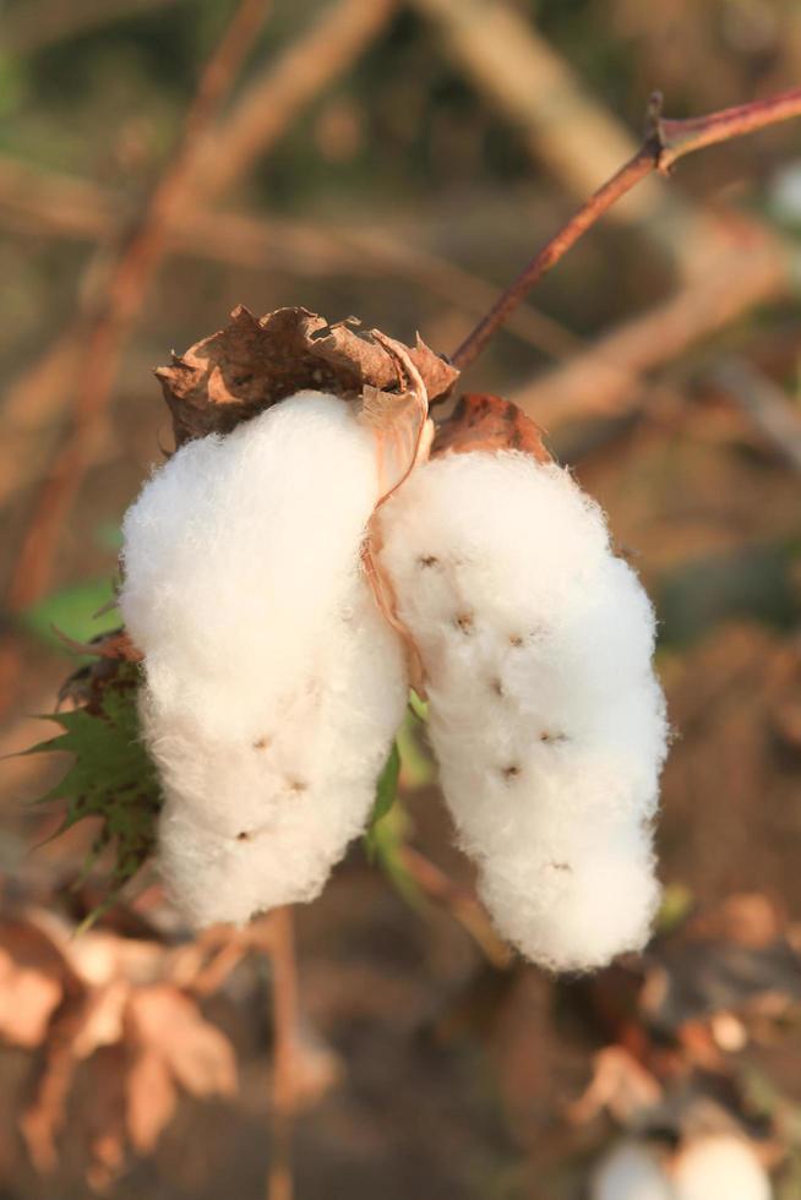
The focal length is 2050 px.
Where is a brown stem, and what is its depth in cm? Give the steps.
Position in the image: (555, 252)
Edges: (455, 365), (655, 145)
Size in the image = √((655 − 455)² + (365 − 145)²) = 297 px
True size ≈ 3.1 cm
Depth = focal length × true size / size in the image = 2050 × 3.1 / 297 = 21.4 cm
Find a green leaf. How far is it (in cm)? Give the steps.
Position in the image: (109, 775)
Edges: (107, 665), (114, 898)
Size in the image = √((114 − 107)² + (898 − 665)²) = 233 px
True size ≈ 2.5 cm
Depth = focal length × true size / size in the image = 2050 × 2.5 / 233 = 22.0 cm
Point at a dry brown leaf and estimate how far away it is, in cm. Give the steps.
Position in the image: (281, 367)
Edges: (161, 382), (455, 367)
Size in the image = √((455 − 161)² + (382 − 367)²) = 294 px
True size ≈ 3.0 cm
Depth = focal length × true size / size in the image = 2050 × 3.0 / 294 = 20.9 cm
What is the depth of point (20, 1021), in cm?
27.8
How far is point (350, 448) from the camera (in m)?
0.203
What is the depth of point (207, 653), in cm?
19.9
